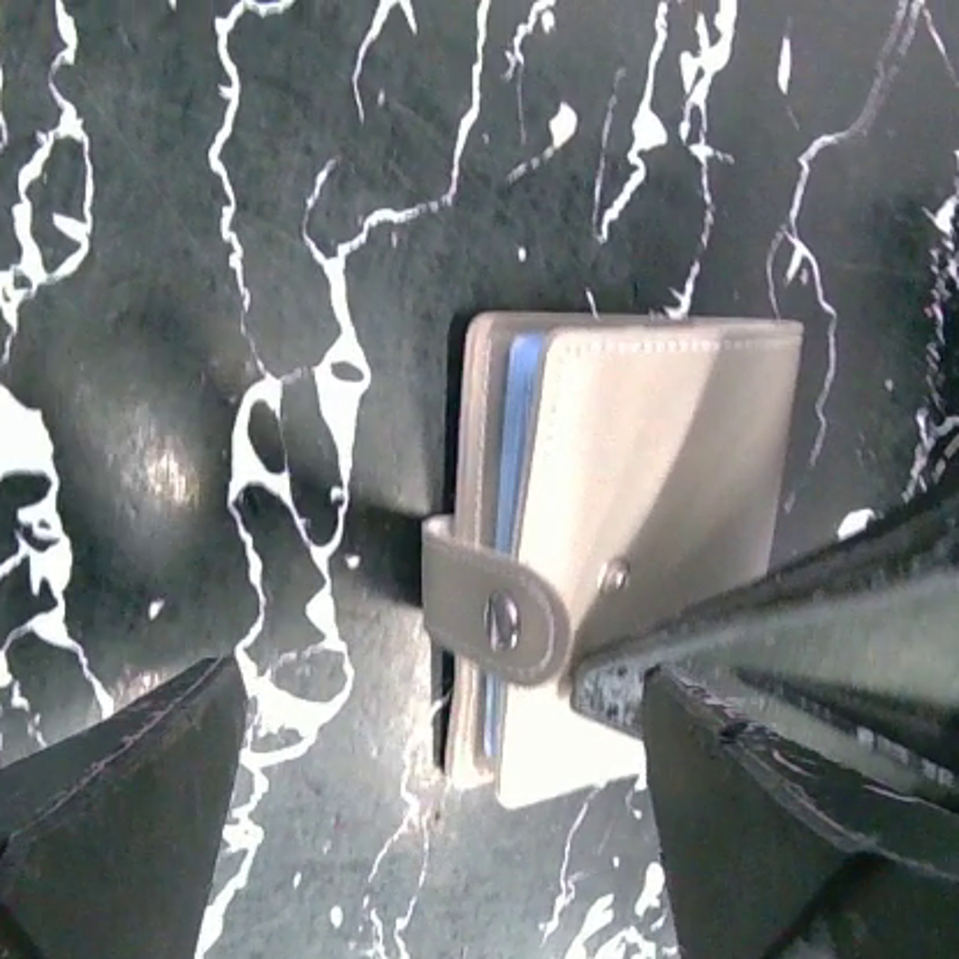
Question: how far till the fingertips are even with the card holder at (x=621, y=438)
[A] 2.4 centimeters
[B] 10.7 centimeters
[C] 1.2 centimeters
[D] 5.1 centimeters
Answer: [D]

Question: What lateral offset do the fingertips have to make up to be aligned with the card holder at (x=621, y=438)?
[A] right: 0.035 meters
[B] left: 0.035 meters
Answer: [A]

